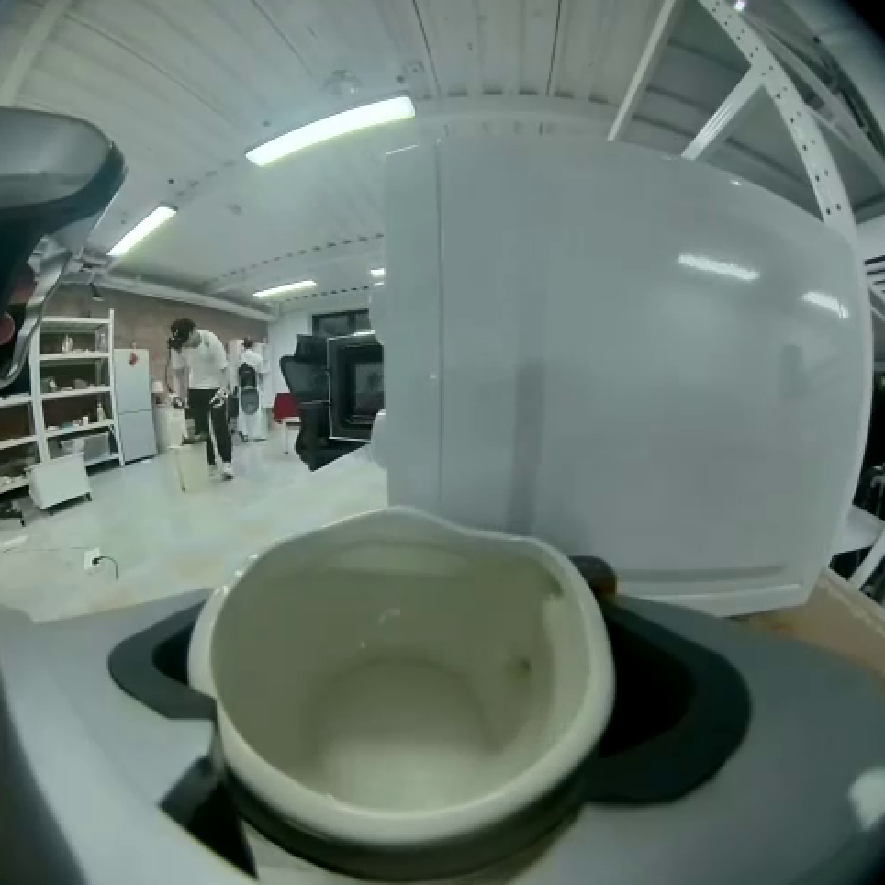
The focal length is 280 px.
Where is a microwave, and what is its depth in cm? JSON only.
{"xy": [355, 355], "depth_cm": 58.8}
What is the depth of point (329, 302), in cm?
476.3
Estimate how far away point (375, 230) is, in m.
2.893
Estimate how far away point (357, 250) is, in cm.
336.1
